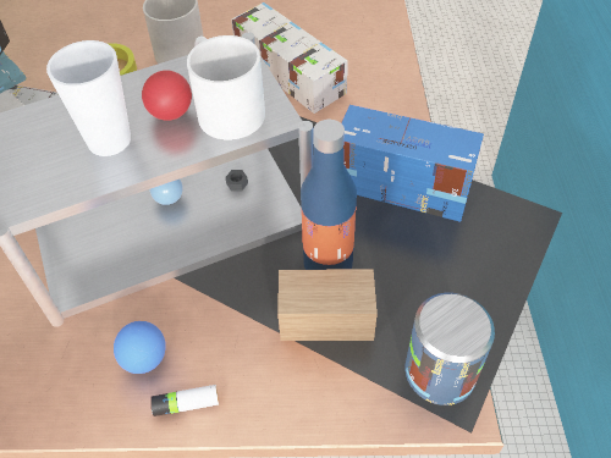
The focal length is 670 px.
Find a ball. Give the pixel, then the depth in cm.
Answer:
(168, 192), 83.7 cm

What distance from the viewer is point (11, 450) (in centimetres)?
69.8

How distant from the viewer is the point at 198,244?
82.9 centimetres

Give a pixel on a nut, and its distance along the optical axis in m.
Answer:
(236, 176), 0.887 m

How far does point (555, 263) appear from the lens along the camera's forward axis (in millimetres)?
1300

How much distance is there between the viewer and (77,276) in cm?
80.5

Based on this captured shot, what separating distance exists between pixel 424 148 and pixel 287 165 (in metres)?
0.205

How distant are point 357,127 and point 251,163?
164 millimetres

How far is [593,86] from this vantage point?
108.6 cm

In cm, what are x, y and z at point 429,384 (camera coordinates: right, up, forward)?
(12.3, -15.4, 68.9)

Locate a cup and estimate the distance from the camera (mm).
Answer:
[94,97], 615 mm

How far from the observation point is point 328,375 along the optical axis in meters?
0.743

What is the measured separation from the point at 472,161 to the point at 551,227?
0.147 meters

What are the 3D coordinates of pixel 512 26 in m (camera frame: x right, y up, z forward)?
(0.627, 0.616, 2.031)

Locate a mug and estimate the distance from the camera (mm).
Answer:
[175,31], 989 mm

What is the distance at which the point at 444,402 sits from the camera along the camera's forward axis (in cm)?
71.1

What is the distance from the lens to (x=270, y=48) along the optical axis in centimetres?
97.4
